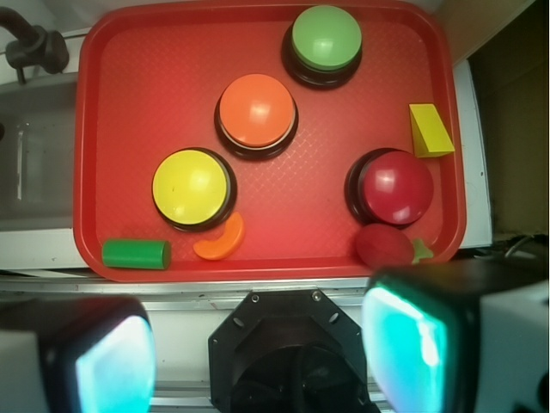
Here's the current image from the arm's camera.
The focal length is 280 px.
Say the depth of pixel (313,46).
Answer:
About 0.270m.
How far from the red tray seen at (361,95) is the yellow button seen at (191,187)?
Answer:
Just about 0.206m.
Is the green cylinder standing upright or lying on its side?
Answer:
The green cylinder is lying on its side.
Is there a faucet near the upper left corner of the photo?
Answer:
Yes, a dark faucet is visible near the upper left corner.
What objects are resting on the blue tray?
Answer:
The tray is red, not blue.
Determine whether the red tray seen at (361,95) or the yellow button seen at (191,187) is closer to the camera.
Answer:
the yellow button
